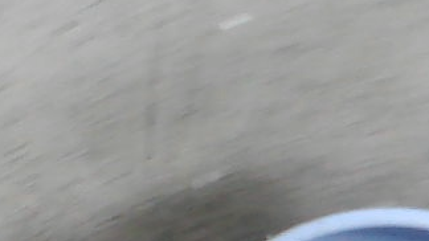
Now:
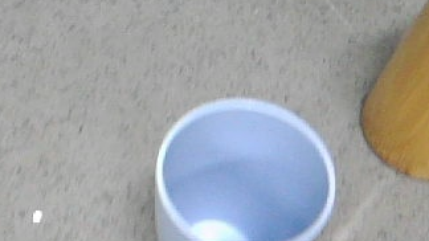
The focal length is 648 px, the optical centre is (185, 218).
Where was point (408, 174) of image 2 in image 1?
out of view
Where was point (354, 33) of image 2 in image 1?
out of view
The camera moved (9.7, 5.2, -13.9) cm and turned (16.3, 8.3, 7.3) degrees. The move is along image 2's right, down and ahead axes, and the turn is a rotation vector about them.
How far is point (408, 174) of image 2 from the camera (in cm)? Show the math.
Match in image 1: out of view, so can't triangulate
Estimated depth: about 41.0 cm
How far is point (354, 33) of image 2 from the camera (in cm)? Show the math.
Match in image 1: out of view, so can't triangulate
Estimated depth: about 46.2 cm
